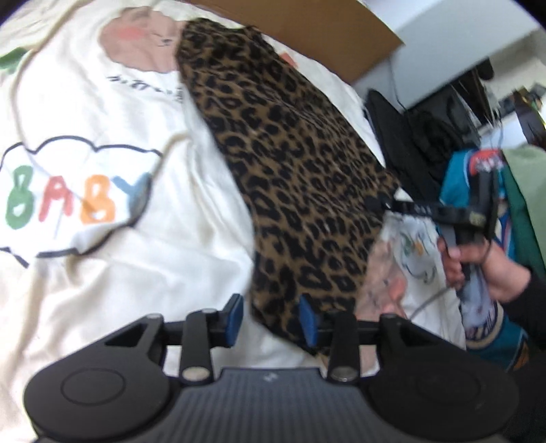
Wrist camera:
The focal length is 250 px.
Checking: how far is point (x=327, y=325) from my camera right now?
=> roughly 0.093 m
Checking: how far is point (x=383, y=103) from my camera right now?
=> roughly 0.581 m
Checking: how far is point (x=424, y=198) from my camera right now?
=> roughly 0.546 m
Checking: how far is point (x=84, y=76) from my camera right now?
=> roughly 0.171 m
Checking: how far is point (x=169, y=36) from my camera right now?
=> roughly 0.258 m
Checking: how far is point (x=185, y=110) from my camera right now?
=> roughly 0.237 m
